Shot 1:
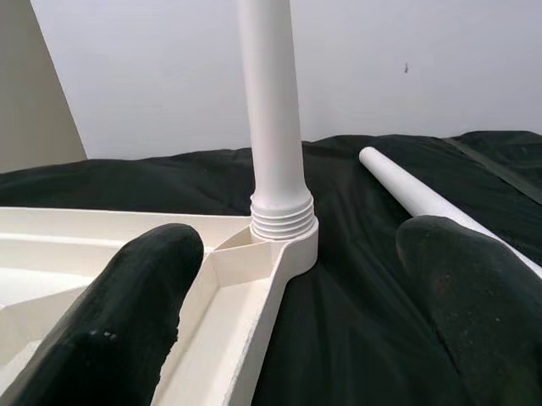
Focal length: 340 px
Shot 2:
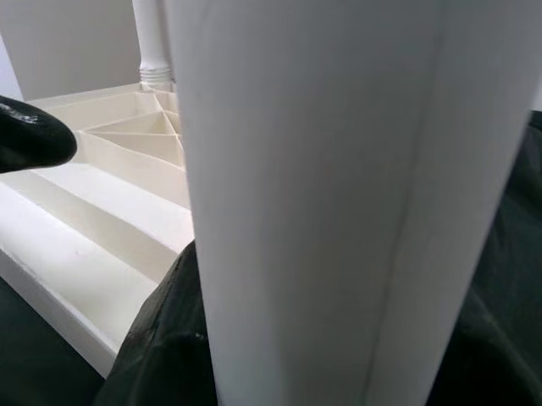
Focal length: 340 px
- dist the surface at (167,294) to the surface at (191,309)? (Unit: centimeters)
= 0.7
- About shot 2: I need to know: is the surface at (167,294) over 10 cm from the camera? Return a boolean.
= False
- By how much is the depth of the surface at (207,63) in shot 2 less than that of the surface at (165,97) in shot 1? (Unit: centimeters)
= 47.8
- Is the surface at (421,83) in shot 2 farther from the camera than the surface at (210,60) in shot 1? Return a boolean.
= False
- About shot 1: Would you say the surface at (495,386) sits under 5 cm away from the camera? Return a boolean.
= False
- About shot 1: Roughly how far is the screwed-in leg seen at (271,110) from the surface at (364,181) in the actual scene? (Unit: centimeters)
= 24.1
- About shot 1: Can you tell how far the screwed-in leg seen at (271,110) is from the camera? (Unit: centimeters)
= 22.2
